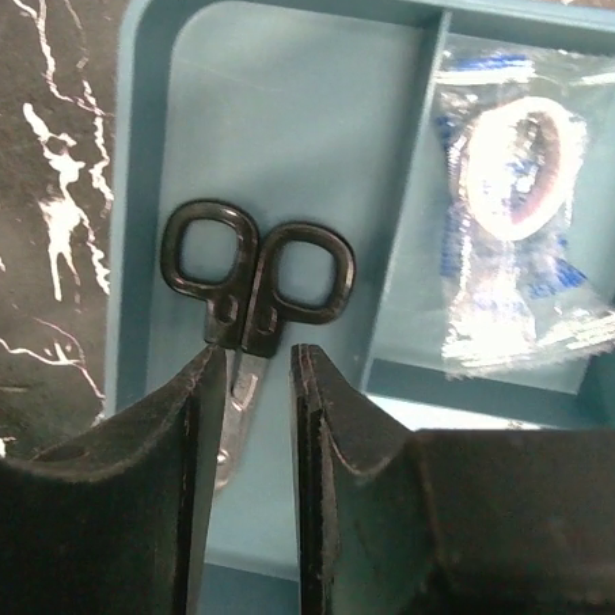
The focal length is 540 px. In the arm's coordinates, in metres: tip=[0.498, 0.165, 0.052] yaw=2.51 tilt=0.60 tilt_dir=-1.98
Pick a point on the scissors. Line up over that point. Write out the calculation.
Scissors: pixel (247, 306)
Spot straight below the gripper: (271, 321)
Offset right in the picture ~ -0.009 m
Offset up in the picture ~ 0.005 m
Picture right, in the arm's axes = (cos(yaw), sin(yaw)) = (cos(2.51), sin(2.51)) = (-0.807, 0.590)
Picture up, in the arm's axes = (-sin(yaw), cos(yaw)) = (-0.590, -0.807)
Move = offset right * picture right + offset up * picture up = -0.009 * (-0.807, 0.590) + 0.005 * (-0.590, -0.807) = (0.004, -0.009) m
New position = tip + move = (0.498, 0.165) + (0.004, -0.009) = (0.502, 0.156) m
Length of the move = sqrt(0.004**2 + (-0.009)**2) = 0.010 m
Lined up to begin with (within 0.02 m)? 0.010 < 0.02, so yes
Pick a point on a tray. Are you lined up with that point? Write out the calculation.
Tray: pixel (274, 91)
Spot straight below the gripper: (271, 321)
Offset right in the picture ~ 0.000 m
Offset up in the picture ~ 0.071 m
Picture right, in the arm's axes = (cos(yaw), sin(yaw)) = (cos(2.51), sin(2.51)) = (-0.807, 0.590)
Picture up, in the arm's axes = (-sin(yaw), cos(yaw)) = (-0.590, -0.807)
Move = offset right * picture right + offset up * picture up = 0.000 * (-0.807, 0.590) + 0.071 * (-0.590, -0.807) = (-0.042, -0.057) m
New position = tip + move = (0.498, 0.165) + (-0.042, -0.057) = (0.456, 0.108) m
Length of the move = sqrt((-0.042)**2 + (-0.057)**2) = 0.071 m
Lined up (within 0.02 m)? 0.071 >= 0.02, so no
